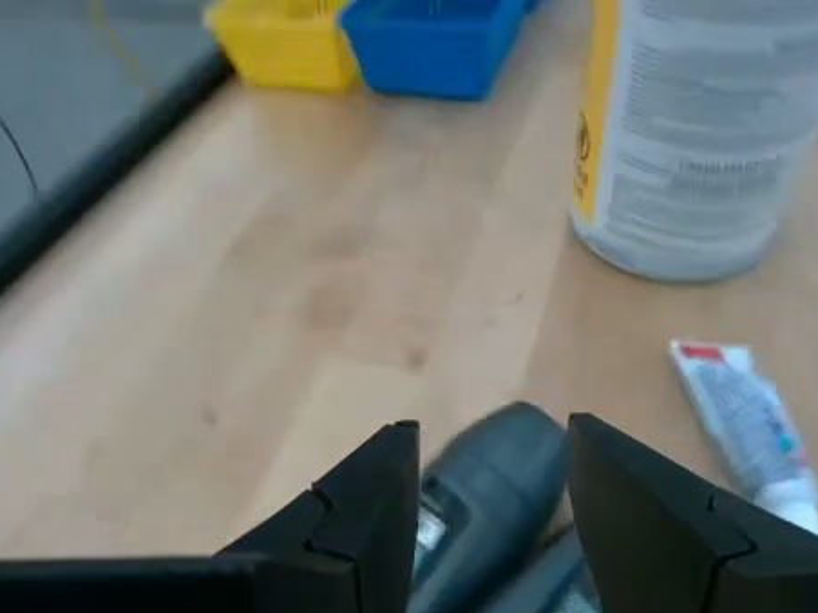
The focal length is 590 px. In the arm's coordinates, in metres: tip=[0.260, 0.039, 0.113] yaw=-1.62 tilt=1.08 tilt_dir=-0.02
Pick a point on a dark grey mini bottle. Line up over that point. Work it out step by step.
Dark grey mini bottle: at (484, 487)
Spot straight below the gripper: (487, 590)
Error right in the image ≈ 0.001 m
Error up in the image ≈ 0.029 m
Image right, in the arm's axes = (cos(yaw), sin(yaw)) = (cos(-1.62), sin(-1.62)) = (-0.049, -0.999)
Image up, in the arm's axes = (-sin(yaw), cos(yaw)) = (0.999, -0.049)
Move = error right * image right + error up * image up = 0.001 * (-0.049, -0.999) + 0.029 * (0.999, -0.049) = (0.029, -0.002) m
Goal = tip + move = (0.260, 0.039) + (0.029, -0.002) = (0.289, 0.037) m
Distance to move = sqrt(0.029^2 + (-0.002)^2) = 0.029 m
Lined up to begin with (within 0.02 m)? 0.029 >= 0.02, so no
